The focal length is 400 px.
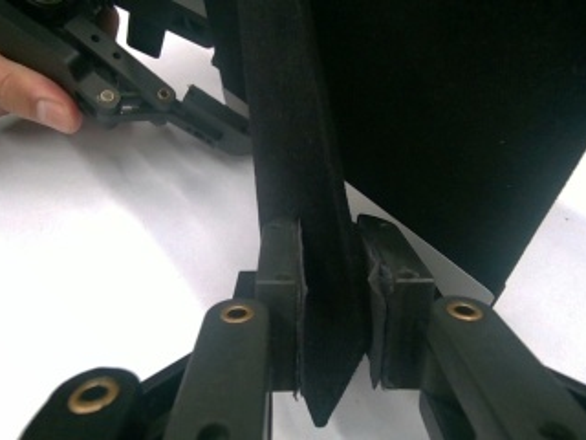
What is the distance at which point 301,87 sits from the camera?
8.6 cm

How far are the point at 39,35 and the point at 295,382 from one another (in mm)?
158

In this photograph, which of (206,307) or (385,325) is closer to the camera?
(385,325)

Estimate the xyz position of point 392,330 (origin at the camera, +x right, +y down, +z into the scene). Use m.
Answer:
(0.019, 0.021, 0.074)

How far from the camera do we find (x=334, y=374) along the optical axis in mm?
88

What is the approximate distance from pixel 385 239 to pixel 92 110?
139mm

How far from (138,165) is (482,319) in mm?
190

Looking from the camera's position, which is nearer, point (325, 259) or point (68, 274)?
point (325, 259)

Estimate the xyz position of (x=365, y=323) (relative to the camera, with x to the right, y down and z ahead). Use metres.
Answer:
(0.015, 0.022, 0.083)

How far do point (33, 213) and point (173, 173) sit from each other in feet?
0.23

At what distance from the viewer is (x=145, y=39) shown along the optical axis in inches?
8.30

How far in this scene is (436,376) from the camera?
0.07 m

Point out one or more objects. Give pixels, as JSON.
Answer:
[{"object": "board", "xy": [310, 275]}]

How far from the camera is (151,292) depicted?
0.529ft

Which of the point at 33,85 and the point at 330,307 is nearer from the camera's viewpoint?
the point at 330,307

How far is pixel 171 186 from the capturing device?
199 mm

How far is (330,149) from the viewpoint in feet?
0.28

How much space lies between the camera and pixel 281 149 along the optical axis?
0.10 meters
